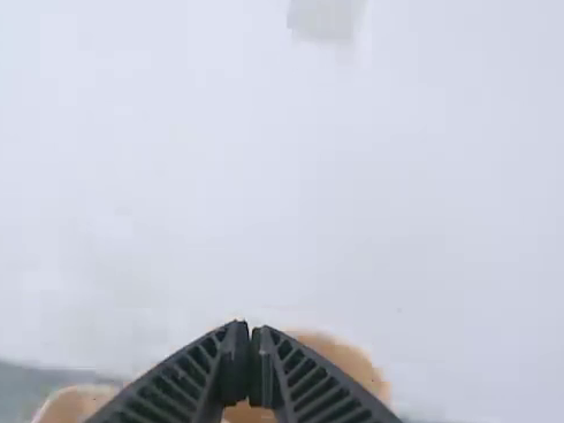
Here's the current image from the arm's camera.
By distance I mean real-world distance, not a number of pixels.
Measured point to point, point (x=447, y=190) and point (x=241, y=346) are 0.377 m apart.
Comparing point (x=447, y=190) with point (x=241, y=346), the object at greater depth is point (x=447, y=190).
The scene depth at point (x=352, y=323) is 0.501 m.
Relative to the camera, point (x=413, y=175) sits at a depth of 0.457 m.
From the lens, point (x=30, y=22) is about 0.447 m away.
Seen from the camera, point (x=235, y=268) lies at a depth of 0.495 m.
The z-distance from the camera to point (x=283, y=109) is 0.450 m.
